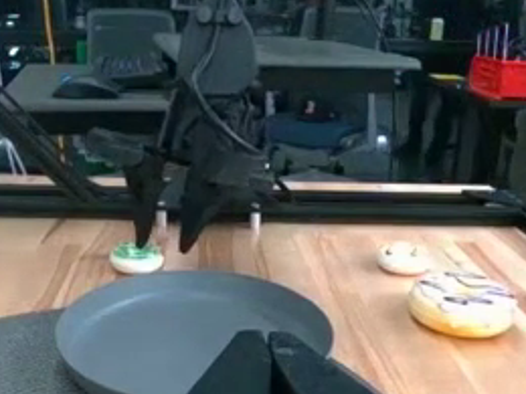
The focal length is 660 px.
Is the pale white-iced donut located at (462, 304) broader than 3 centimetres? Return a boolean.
true
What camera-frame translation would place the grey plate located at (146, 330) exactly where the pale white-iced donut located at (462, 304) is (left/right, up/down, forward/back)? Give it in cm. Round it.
24 centimetres right / 2 centimetres up / 1 centimetre forward
